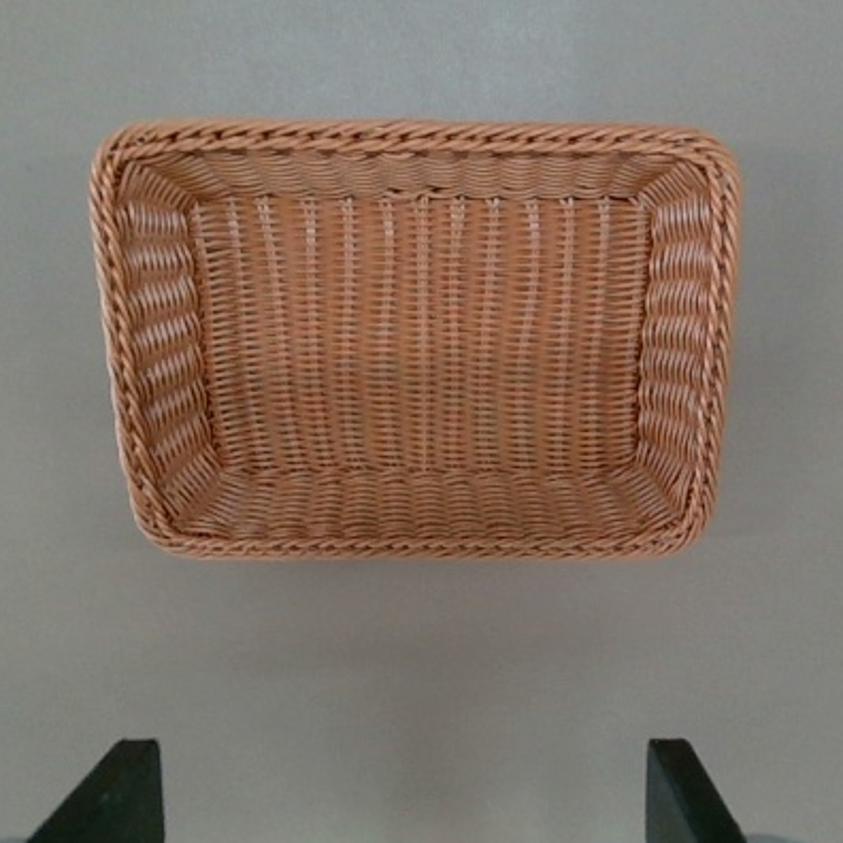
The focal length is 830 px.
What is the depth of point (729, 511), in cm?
55.4
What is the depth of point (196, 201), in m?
0.479
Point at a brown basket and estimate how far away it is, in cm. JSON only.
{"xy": [411, 339], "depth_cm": 51.1}
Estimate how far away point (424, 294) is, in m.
0.503
